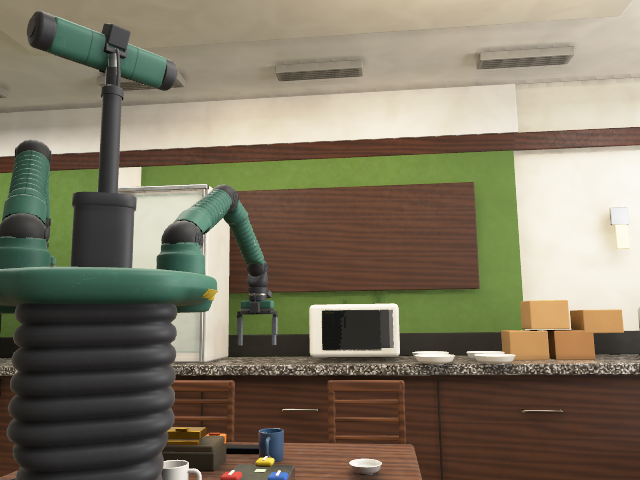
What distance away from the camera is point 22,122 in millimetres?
5248

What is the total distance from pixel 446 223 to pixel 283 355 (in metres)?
1.742

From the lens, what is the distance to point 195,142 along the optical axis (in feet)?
16.492

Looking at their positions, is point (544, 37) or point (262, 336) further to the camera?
point (262, 336)

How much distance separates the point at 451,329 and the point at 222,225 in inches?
80.65

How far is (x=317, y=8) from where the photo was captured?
3555 mm

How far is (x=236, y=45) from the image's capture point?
13.520ft

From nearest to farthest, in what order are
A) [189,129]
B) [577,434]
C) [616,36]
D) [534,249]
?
[577,434] < [616,36] < [534,249] < [189,129]

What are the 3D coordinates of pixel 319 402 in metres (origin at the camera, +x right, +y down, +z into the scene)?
(-0.003, 1.094, 3.716)

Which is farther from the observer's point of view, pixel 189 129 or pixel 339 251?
pixel 189 129

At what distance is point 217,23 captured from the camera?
12.200 feet

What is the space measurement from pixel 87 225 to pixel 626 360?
11.998 ft

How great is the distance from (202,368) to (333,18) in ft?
8.243

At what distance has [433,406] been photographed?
3.632m

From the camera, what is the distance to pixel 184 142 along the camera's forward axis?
5.038m

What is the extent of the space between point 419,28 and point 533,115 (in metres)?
1.577

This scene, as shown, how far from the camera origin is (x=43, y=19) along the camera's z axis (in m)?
1.367

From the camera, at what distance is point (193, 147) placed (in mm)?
5026

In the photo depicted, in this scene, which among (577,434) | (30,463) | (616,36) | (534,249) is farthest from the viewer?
(534,249)

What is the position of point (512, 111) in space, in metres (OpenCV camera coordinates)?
(1.655, -1.105, 4.746)

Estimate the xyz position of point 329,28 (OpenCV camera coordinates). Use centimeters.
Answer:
(6.5, -145.6, 380.1)

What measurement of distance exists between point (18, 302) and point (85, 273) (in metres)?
0.166
